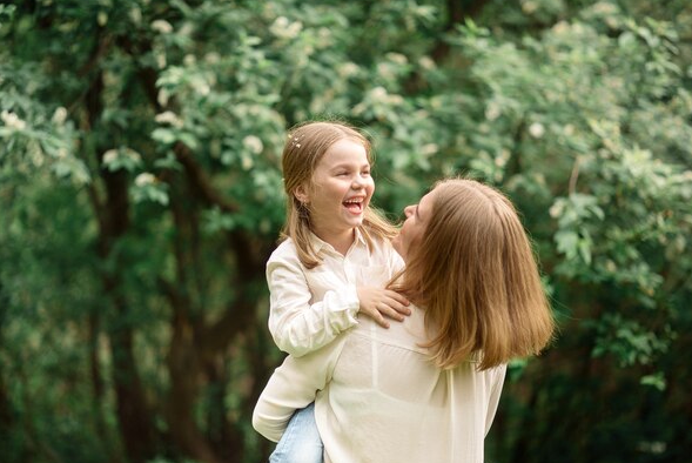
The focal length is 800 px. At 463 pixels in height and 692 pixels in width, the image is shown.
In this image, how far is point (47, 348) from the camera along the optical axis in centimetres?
538

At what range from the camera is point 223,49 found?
137 inches

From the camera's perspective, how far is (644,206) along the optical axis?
333 cm

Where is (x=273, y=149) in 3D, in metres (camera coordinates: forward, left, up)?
(3.39, 0.31, 0.35)

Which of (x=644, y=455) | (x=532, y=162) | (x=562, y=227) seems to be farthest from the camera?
(x=644, y=455)

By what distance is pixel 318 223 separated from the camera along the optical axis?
212 cm

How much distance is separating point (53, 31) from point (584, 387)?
145 inches

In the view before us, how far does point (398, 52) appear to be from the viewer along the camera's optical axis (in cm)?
424

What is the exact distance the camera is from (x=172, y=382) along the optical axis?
5286mm

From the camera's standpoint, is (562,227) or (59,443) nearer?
(562,227)

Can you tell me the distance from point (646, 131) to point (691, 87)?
406 mm

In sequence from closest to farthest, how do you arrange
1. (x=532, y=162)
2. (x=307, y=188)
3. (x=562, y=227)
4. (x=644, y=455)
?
(x=307, y=188) < (x=562, y=227) < (x=532, y=162) < (x=644, y=455)

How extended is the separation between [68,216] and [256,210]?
1.66 meters

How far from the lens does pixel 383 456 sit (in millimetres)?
1933

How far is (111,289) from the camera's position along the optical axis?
5144 mm

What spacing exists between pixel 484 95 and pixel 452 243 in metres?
2.00

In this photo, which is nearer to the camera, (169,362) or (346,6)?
(346,6)

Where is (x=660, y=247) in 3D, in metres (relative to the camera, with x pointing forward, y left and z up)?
(3.83, -1.50, -0.08)

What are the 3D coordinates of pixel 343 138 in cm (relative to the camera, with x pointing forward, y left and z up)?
(209, 1, 24)

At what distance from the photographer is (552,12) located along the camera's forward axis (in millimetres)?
4242

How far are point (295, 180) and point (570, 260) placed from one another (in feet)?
4.93

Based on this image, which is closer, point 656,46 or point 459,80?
point 656,46

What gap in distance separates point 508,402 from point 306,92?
9.05ft
